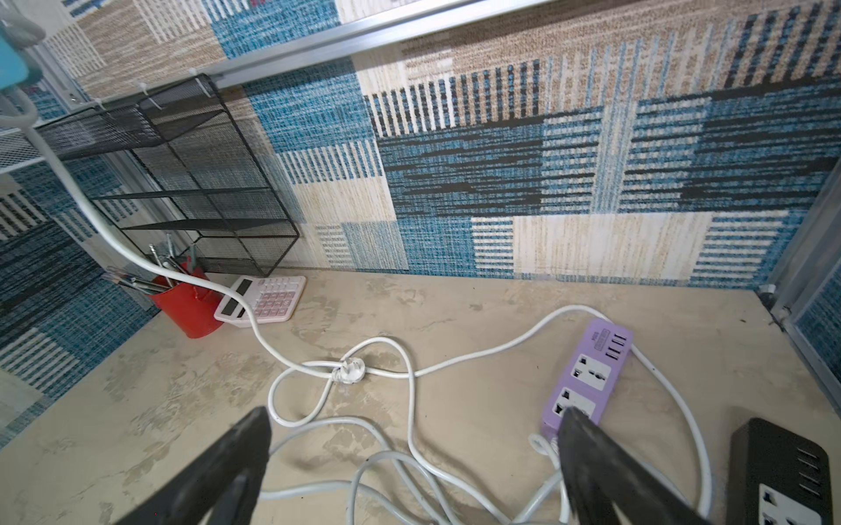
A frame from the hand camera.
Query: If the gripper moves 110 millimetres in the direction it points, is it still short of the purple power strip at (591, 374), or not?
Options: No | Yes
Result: Yes
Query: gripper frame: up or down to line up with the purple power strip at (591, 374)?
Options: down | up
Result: down
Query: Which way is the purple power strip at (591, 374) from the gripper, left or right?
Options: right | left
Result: right
